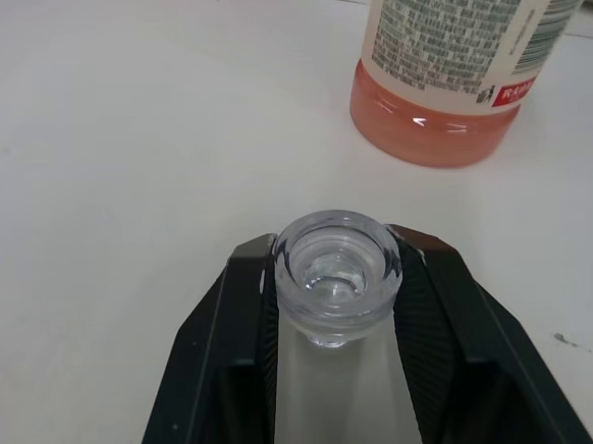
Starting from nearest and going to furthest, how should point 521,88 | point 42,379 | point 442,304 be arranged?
1. point 442,304
2. point 42,379
3. point 521,88

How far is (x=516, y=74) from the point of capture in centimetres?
11.6

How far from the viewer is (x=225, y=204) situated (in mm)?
127

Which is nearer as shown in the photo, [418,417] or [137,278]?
[418,417]

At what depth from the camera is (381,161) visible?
0.481ft

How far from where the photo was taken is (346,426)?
3.50 inches

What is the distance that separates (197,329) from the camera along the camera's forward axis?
6.5 cm

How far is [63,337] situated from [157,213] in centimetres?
4.3

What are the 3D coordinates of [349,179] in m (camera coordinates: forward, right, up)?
(0.140, 0.019, 0.015)

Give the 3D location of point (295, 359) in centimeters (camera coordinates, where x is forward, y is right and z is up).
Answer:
(9.7, 0.0, -3.3)

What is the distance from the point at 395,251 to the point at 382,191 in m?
0.055

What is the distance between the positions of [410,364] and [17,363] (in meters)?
0.089

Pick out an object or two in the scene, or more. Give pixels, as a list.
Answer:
- clear round glass stopper (338,264)

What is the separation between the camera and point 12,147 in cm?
13.5

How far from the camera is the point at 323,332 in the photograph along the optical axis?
0.281 feet

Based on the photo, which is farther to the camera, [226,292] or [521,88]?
[521,88]

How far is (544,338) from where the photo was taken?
0.104 m
